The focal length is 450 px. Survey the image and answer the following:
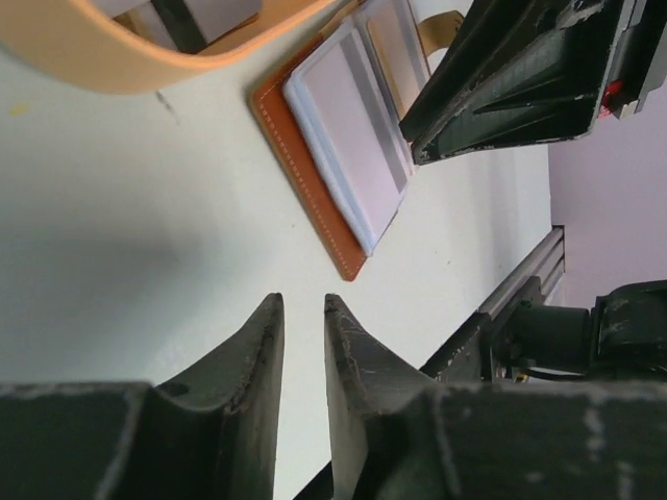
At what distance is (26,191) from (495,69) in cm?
17.9

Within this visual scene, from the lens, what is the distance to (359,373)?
82 mm

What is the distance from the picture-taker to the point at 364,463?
0.05m

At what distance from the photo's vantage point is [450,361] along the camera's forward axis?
336mm

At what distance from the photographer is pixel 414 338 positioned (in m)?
0.29

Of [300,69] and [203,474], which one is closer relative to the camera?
[203,474]

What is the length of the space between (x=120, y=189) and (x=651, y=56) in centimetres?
20.9

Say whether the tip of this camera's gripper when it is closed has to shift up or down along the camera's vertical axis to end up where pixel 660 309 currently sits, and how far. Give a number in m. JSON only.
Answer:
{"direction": "down", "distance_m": 0.031}

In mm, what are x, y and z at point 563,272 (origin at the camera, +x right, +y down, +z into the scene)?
(354, 35, 711)

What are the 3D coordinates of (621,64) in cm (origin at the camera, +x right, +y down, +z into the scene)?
(12.1, -7.9, 19.5)

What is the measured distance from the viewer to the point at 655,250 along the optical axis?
0.66 m

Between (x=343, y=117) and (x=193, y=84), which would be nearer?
(x=193, y=84)

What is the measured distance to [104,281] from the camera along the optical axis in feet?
0.41

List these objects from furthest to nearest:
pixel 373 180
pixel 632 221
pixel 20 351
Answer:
pixel 632 221
pixel 373 180
pixel 20 351

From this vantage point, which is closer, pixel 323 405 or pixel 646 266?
pixel 323 405

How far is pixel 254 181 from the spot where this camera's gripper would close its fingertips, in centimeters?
5.6

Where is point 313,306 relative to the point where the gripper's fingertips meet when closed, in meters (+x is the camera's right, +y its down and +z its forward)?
(0.001, 0.008, 0.056)

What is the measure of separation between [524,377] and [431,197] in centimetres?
24.7

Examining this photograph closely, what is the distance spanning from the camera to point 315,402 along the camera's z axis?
8.13 inches

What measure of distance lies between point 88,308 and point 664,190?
73.4cm

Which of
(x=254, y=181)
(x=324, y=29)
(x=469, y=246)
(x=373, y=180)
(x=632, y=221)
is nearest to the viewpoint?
(x=254, y=181)

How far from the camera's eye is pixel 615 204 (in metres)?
0.67

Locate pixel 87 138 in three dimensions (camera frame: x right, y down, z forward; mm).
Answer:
(-69, -31, 121)

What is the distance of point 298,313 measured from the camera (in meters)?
0.20

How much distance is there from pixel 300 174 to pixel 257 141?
0.078 feet

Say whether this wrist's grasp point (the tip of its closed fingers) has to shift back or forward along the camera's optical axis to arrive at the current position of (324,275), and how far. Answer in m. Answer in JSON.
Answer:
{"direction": "forward", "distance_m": 0.063}

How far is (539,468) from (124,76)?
110 mm
